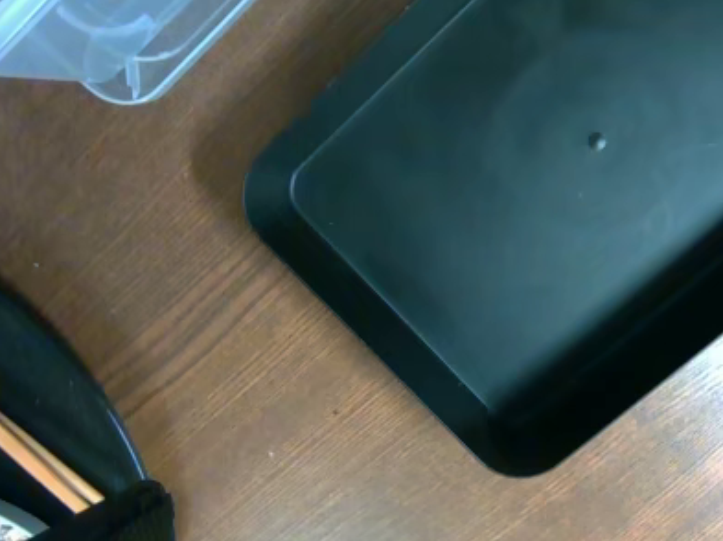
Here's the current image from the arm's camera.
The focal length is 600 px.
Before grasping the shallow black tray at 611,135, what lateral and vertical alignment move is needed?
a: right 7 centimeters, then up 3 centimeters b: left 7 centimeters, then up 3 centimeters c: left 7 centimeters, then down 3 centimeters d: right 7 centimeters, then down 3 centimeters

a

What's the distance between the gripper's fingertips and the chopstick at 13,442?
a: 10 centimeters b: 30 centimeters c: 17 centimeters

b

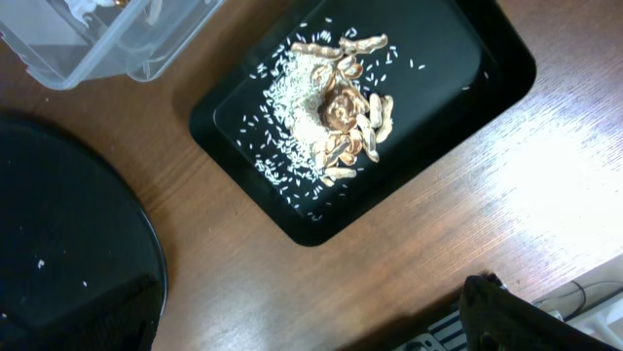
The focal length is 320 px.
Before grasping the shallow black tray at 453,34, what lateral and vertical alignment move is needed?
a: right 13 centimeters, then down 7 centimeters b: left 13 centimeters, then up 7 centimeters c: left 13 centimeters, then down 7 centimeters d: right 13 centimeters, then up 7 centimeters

d

